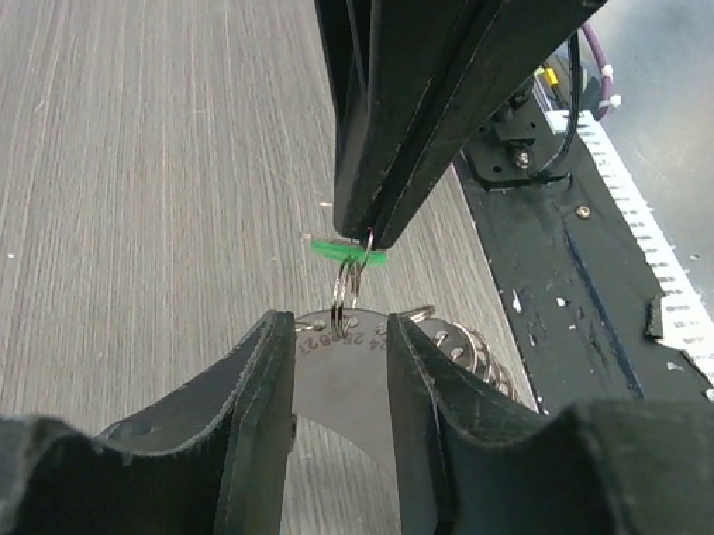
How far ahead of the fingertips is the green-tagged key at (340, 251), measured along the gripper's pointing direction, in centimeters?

1.3

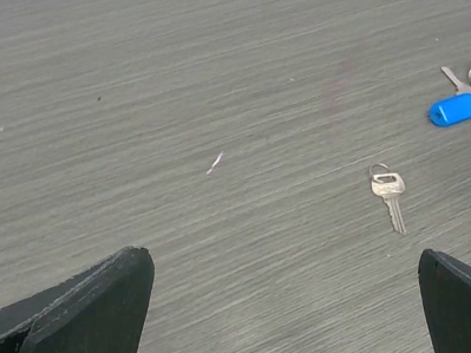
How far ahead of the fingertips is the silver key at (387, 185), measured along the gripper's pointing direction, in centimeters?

15.0

